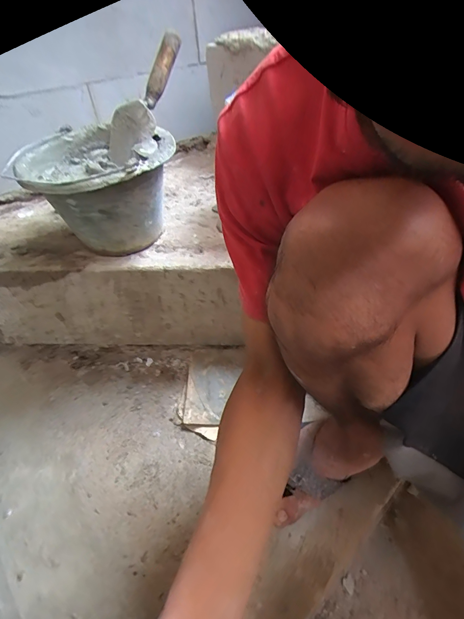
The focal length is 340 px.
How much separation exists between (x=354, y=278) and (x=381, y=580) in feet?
2.27

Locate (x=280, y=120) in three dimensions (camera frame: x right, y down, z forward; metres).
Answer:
(0.036, -0.141, 0.257)

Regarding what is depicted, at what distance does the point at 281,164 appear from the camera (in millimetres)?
270

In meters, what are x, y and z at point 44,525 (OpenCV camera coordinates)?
(-0.281, 0.323, 0.516)

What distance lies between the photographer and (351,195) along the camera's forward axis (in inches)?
8.10

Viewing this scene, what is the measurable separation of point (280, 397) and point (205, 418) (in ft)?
0.82

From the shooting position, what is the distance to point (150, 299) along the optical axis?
0.64 meters

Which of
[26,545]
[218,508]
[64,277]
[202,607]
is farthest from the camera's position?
[64,277]

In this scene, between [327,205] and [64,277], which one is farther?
[64,277]

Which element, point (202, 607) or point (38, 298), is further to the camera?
point (38, 298)

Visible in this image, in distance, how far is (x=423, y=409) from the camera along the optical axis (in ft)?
0.94

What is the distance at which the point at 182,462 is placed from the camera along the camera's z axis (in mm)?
573

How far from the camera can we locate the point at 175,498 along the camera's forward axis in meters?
0.53

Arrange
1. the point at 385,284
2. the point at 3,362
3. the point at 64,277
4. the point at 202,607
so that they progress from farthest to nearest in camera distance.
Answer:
1. the point at 3,362
2. the point at 64,277
3. the point at 202,607
4. the point at 385,284

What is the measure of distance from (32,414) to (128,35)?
92.5cm

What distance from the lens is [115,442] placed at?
61.0 centimetres

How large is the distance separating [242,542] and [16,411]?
0.56m

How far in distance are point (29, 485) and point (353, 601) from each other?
588mm

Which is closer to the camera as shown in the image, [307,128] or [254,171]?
[307,128]

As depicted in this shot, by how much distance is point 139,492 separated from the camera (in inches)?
21.31

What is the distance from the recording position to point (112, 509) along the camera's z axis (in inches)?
20.58

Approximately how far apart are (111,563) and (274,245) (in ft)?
1.57

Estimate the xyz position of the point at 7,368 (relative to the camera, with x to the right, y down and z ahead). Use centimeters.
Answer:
(-48.8, 12.8, 75.0)
